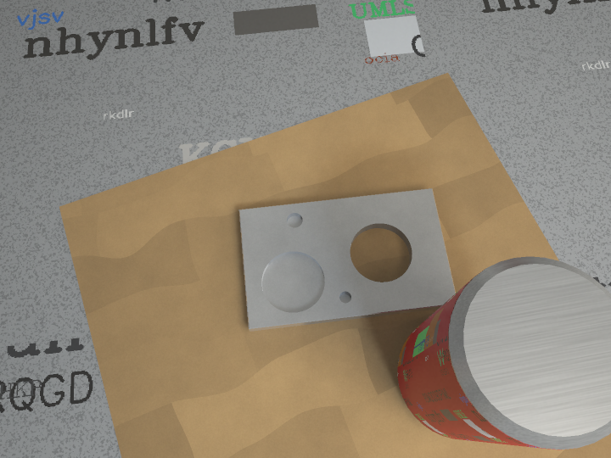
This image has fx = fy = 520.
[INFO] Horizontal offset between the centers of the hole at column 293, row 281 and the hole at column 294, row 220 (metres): 0.04
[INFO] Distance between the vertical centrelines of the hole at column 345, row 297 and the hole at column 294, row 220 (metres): 0.06
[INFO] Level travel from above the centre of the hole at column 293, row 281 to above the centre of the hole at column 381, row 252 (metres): 0.05
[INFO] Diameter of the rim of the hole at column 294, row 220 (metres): 0.01
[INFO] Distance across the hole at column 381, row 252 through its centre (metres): 0.04
